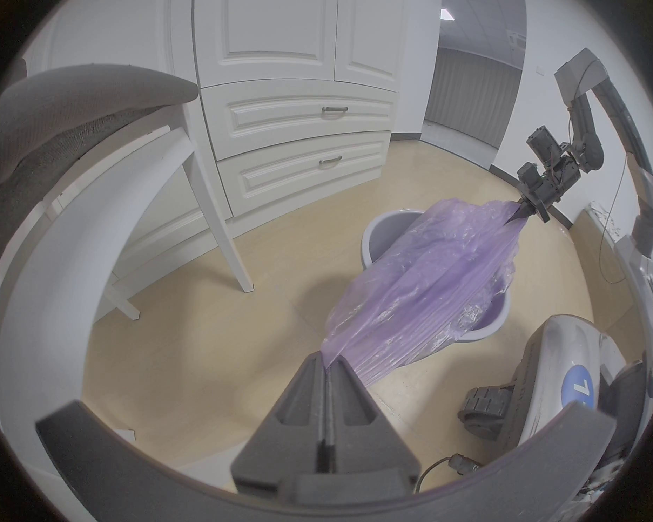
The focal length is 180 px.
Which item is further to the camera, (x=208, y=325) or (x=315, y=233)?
(x=315, y=233)

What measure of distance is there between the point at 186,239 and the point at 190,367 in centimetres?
34.9

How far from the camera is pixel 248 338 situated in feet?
1.216

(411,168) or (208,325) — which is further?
(411,168)

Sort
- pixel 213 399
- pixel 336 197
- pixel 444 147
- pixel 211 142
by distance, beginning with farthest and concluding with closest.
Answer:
pixel 444 147
pixel 336 197
pixel 211 142
pixel 213 399

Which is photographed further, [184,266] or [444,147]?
[444,147]

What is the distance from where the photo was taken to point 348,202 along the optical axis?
29.30 inches

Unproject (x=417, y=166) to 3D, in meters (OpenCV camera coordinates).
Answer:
(0.662, -0.686, 1.149)

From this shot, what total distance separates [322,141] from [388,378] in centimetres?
70.7

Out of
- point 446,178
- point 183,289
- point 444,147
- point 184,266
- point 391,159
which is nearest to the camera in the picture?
point 183,289

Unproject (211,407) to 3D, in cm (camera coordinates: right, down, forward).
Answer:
(-22.9, 29.4, 26.1)

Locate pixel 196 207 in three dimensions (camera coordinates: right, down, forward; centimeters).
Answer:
(-35.5, -14.8, 41.8)

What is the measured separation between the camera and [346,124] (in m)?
0.563

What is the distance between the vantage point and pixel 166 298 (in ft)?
1.349

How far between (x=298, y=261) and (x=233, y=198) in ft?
0.889

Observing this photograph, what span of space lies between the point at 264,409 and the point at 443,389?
37.0 centimetres

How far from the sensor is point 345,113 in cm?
52.7

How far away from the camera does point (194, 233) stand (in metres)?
0.455

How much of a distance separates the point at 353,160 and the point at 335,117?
0.218m

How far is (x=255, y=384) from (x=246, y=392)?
0.026 m

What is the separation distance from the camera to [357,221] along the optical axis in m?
0.658

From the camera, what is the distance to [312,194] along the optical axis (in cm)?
69.9

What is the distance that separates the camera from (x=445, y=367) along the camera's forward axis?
12.87 inches
